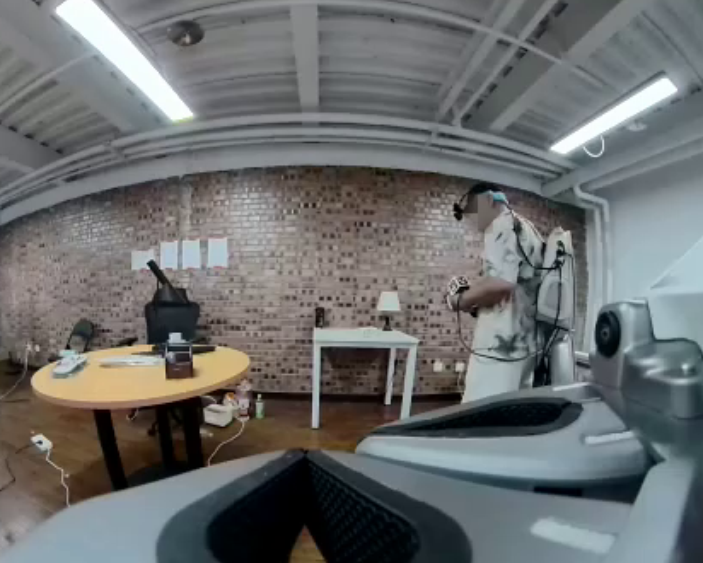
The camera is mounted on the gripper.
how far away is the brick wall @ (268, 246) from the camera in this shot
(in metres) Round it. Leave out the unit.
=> 2.5
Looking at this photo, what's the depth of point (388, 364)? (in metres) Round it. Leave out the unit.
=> 2.5
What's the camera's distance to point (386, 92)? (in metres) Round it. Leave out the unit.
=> 2.3
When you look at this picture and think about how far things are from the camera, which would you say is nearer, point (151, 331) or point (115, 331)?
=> point (151, 331)
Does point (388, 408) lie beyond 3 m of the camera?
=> no
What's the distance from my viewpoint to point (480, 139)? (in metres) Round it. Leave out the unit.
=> 2.3
